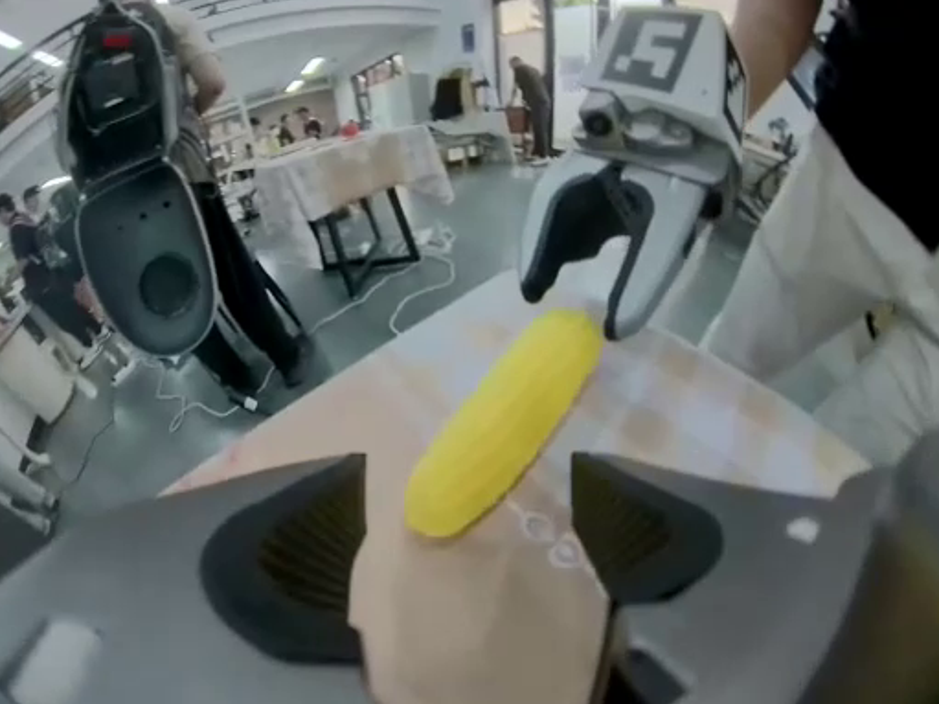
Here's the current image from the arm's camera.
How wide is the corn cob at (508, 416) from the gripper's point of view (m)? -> 0.050
